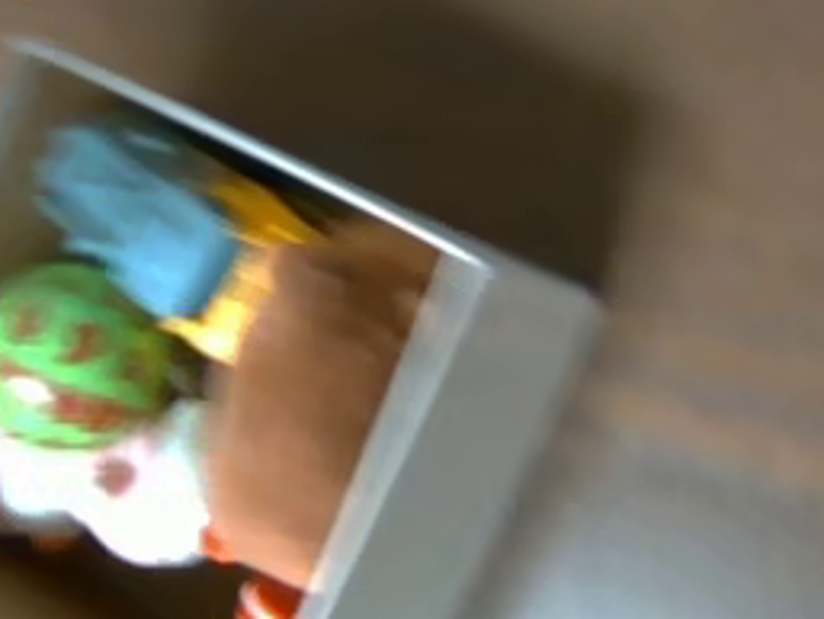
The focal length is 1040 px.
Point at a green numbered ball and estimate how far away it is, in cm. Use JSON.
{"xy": [68, 351], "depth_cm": 33.0}
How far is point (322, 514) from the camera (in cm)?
27.4
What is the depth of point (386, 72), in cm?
38.6
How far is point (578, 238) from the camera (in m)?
0.34
